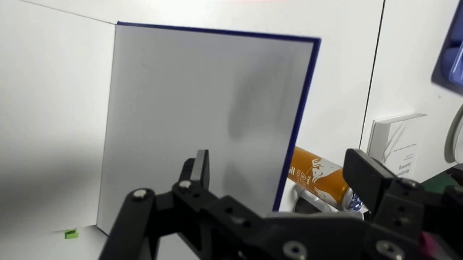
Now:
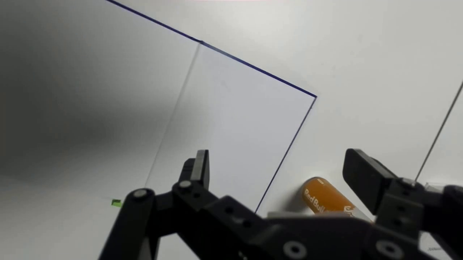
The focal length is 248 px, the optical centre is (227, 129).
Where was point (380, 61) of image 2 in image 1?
[308, 11]
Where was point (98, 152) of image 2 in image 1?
[32, 182]
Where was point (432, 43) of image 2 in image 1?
out of view
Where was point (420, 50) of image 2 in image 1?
out of view
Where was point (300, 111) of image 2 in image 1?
hidden
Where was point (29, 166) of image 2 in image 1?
out of view
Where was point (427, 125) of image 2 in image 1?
[362, 64]
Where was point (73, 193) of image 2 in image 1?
[14, 239]
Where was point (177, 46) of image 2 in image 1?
[91, 34]
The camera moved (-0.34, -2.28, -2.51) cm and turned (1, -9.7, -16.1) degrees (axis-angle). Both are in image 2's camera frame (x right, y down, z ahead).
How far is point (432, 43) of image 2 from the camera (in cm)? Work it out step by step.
Match in image 1: out of view, so can't triangulate
Depth by eye ≈ 40.8 cm
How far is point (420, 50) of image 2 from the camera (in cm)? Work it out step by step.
Match in image 1: out of view, so can't triangulate
Depth by eye ≈ 40.7 cm
